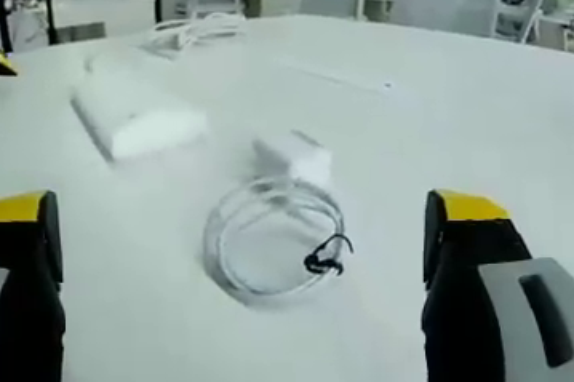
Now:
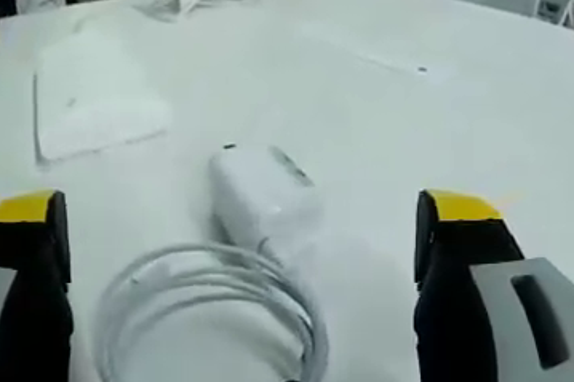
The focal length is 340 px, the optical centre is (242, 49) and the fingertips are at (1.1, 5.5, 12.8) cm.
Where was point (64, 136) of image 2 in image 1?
[131, 140]
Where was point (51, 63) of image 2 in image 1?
[91, 88]
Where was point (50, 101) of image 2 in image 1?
[109, 115]
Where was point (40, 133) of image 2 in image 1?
[107, 139]
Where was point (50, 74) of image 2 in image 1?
[96, 96]
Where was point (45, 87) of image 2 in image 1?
[95, 106]
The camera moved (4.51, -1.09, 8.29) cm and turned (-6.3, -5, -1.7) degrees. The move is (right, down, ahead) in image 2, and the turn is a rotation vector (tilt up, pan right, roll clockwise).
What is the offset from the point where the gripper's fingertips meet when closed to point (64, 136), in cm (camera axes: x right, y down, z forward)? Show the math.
Match in image 1: (131, 140)
Lens distortion: too large to triangulate
Depth: about 19.1 cm
Right of the camera: about -11.4 cm
Down from the camera: about 5.6 cm
Offset = (right, down, depth) - fingertips = (-11.4, 5.6, 19.1) - (1.1, 5.5, 12.8) = (-12.5, 0.1, 6.3) cm
Would the fingertips close on that exact spot? no
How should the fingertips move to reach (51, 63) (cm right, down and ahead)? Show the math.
Match in image 1: (91, 88)
Lens distortion: too large to triangulate
Depth: about 29.2 cm
Right of the camera: about -18.4 cm
Down from the camera: about 1.3 cm
Offset = (right, down, depth) - fingertips = (-18.4, 1.3, 29.2) - (1.1, 5.5, 12.8) = (-19.5, -4.2, 16.4) cm
Would the fingertips close on that exact spot? no
